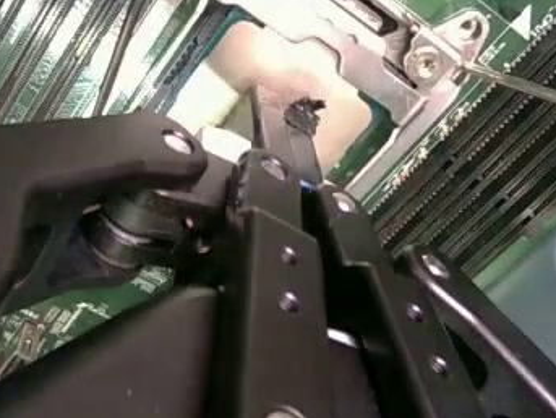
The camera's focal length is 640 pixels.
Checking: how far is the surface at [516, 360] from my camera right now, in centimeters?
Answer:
Somewhere near 10.7 centimeters.
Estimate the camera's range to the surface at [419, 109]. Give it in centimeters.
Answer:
I'd estimate 16.4 centimeters.
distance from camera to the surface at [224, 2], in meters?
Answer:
Roughly 0.143 meters.
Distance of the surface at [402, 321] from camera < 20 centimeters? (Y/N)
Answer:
Y
